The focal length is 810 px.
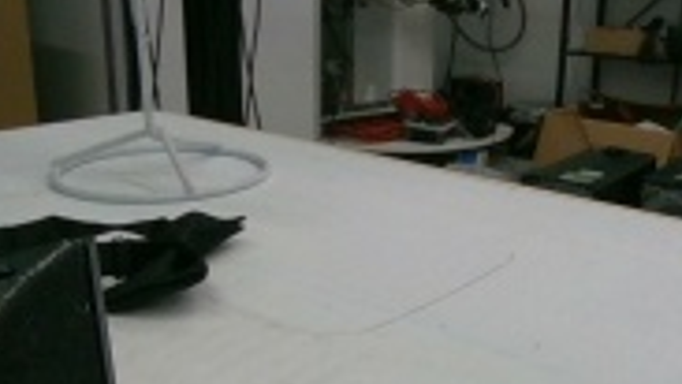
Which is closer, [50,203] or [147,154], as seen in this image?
[50,203]

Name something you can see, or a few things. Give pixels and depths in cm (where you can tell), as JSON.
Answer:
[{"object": "stand", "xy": [158, 173], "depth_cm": 54.8}, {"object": "bow tie", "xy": [165, 259]}]

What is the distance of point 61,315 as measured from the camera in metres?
0.09

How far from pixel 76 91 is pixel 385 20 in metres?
1.26

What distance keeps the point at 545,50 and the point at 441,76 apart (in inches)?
18.74

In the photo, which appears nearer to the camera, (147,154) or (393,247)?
(393,247)

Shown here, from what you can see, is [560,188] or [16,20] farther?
[16,20]

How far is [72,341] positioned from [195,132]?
59.4 cm

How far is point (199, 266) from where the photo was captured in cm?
32.9

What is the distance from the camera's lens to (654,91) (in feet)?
10.30

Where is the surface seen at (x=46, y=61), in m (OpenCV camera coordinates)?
(-0.872, -0.387, 2.518)

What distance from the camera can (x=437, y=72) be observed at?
355.8 centimetres

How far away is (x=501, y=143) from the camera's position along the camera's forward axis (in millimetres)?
3222

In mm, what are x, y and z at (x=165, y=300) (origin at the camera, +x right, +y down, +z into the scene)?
(-72, 45, 342)

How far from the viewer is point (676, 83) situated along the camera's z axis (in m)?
3.04

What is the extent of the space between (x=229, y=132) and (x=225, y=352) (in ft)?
1.30

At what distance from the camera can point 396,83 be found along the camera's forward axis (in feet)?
10.78

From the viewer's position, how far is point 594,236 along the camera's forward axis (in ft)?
1.36
